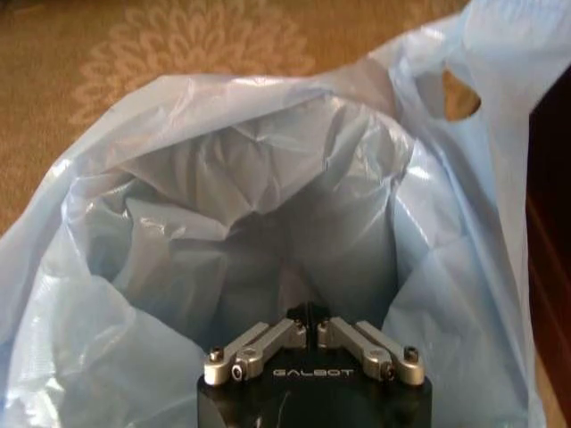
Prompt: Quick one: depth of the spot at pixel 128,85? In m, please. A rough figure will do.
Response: 0.54

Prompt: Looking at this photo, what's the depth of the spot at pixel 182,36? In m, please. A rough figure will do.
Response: 0.59

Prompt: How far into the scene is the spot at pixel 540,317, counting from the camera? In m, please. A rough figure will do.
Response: 0.37

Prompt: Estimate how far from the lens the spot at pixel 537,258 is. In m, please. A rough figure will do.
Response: 0.37

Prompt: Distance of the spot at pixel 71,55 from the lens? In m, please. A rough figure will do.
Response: 0.57

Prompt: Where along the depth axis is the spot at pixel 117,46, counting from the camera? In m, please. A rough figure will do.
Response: 0.58

